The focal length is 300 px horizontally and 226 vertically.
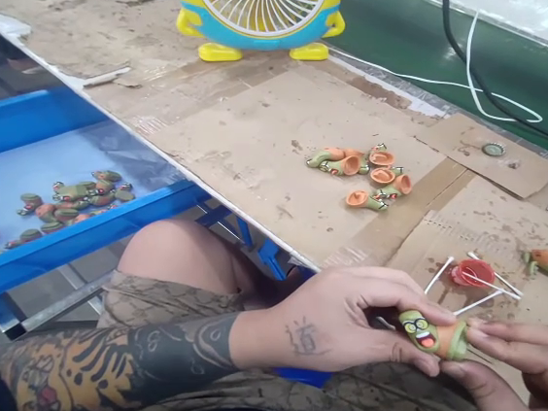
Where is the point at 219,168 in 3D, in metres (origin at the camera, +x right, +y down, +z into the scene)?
(-0.070, -0.067, 0.414)

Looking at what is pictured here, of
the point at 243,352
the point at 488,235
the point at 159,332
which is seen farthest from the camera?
the point at 488,235

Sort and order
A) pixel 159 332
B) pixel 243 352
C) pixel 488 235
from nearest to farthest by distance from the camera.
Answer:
pixel 243 352 < pixel 159 332 < pixel 488 235

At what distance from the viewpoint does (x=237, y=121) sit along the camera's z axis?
17.86 inches

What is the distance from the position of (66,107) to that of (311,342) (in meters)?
0.798

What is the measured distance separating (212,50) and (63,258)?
21.65 inches

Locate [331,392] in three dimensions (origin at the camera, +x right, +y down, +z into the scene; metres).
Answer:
(0.075, 0.315, 0.392)

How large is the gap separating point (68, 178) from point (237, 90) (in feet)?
1.466

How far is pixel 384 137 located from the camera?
0.439 m

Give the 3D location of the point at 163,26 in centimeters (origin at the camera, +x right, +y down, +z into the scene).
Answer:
(-20.4, -44.9, 58.5)

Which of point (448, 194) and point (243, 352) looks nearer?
point (243, 352)

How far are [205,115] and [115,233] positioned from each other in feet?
1.088

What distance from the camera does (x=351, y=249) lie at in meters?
0.351

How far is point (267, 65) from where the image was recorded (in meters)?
0.525

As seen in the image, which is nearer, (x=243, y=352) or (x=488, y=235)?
(x=243, y=352)

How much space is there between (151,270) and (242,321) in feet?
0.805

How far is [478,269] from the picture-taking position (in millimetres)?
313

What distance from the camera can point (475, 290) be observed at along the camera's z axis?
0.323 metres

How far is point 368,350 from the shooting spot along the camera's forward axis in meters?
0.194

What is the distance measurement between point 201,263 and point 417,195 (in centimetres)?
32.8

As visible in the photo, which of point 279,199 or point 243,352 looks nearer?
point 243,352

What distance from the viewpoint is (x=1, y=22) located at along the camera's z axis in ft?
1.888

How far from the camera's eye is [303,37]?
1.619 feet
